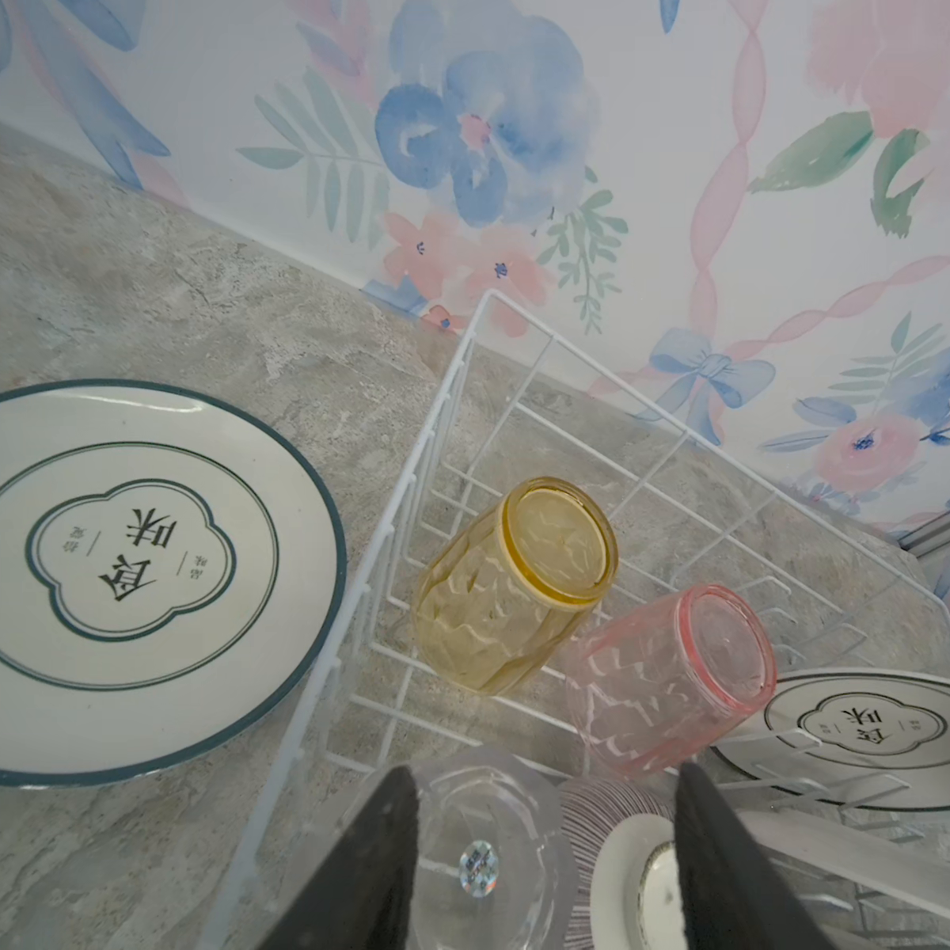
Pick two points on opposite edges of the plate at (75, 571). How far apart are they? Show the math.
Actual size ≈ 16.9 cm
Edge pixels: (30, 387), (114, 779)
Apparent size = √((114 − 30)² + (779 − 387)²) = 401 px
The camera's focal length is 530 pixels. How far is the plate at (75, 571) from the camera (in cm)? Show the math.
Distance from the camera = focal length × actual size / apparent size = 530 × 16.9 / 401 = 22.3 cm
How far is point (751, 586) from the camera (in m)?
0.492
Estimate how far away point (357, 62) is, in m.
0.342
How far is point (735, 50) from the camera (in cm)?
35.3
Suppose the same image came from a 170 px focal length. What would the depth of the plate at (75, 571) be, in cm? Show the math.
Distance from the camera = focal length × actual size / apparent size = 170 × 16.9 / 401 = 7.2 cm
